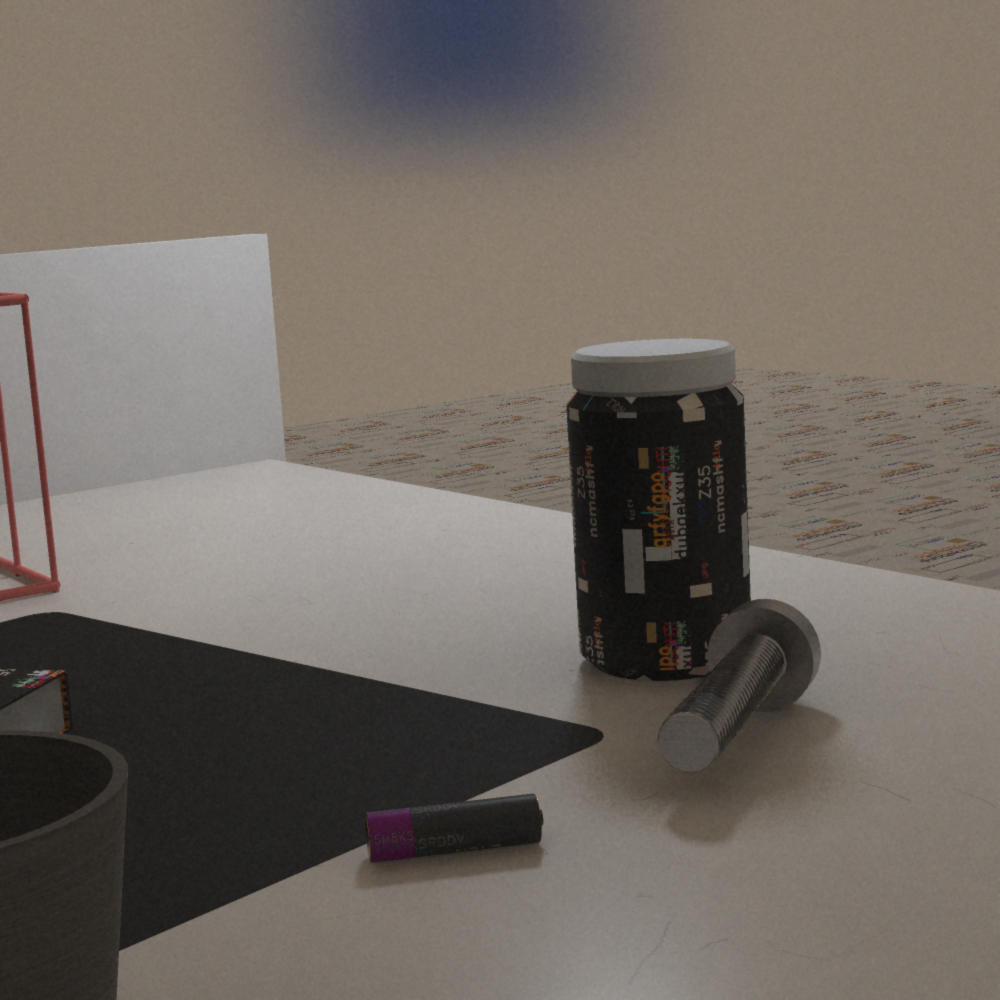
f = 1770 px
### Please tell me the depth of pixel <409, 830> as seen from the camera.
505 mm

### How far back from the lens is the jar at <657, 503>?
651 mm

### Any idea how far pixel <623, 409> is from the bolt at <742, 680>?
122 mm

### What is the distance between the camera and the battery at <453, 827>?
507 mm

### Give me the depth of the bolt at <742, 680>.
577 mm

